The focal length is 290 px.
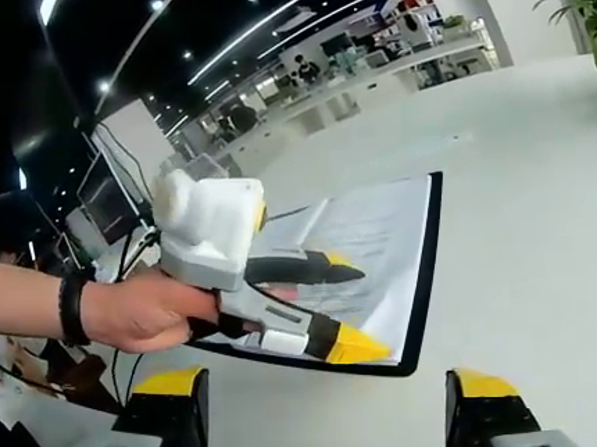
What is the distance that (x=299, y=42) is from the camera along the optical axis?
484.6 cm

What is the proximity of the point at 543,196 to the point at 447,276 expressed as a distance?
158 mm

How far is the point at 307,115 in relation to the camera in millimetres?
3064

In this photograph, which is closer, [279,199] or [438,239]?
[438,239]

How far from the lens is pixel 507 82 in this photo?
0.602 m

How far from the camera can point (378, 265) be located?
0.994ft

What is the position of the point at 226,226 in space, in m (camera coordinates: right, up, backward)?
(-0.046, -0.002, -0.184)

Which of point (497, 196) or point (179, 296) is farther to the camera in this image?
point (497, 196)

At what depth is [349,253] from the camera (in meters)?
0.352

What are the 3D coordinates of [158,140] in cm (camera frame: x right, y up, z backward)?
(-235.3, 141.9, -441.8)

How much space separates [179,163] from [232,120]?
147.4cm

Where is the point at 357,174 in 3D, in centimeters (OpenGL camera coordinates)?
(11.7, 10.0, -57.5)

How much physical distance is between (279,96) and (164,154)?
226.7cm

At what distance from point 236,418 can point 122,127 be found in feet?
16.623

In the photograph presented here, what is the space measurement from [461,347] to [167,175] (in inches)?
9.50

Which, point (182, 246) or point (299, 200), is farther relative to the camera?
point (299, 200)

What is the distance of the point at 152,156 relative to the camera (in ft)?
13.963

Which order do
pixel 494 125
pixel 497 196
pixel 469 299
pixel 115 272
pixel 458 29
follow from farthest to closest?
pixel 458 29
pixel 115 272
pixel 494 125
pixel 497 196
pixel 469 299

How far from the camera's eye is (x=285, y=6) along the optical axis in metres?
4.076

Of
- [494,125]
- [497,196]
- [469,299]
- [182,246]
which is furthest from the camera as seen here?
[494,125]

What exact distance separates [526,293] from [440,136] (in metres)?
0.420

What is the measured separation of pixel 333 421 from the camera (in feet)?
0.624

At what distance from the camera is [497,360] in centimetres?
15.5
